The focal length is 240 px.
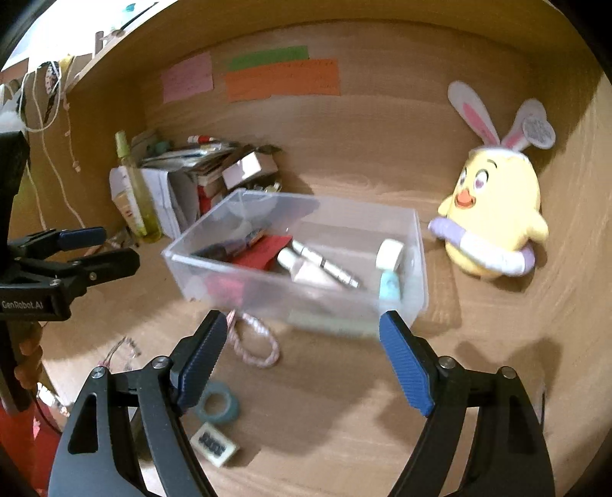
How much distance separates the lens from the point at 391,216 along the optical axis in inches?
11.23

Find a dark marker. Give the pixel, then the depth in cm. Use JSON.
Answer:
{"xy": [225, 248], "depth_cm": 30.3}

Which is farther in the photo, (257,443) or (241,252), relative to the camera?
(241,252)

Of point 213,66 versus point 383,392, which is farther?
point 213,66

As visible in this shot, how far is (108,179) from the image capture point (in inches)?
14.72

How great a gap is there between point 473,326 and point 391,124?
0.308 meters

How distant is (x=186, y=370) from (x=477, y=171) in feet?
1.081

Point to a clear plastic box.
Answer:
(306,302)

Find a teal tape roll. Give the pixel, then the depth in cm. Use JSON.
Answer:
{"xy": [218, 405], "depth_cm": 17.0}

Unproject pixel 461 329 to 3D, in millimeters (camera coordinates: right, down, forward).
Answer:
(178, 84, 211)

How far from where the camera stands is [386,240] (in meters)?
0.282

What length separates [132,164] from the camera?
0.303 metres

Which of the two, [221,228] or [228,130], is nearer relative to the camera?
[221,228]

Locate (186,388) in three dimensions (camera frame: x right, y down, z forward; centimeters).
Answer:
(-3.8, 4.4, 6.2)

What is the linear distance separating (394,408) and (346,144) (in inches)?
14.52

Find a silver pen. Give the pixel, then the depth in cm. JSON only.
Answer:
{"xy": [329, 263], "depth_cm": 29.2}

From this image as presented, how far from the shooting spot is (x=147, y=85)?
0.361m

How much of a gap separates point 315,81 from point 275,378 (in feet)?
1.334

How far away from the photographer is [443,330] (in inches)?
8.43

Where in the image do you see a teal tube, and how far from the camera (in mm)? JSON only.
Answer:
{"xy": [390, 285], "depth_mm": 256}

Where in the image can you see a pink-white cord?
[256, 344]

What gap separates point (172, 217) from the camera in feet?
1.133

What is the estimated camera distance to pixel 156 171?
305mm
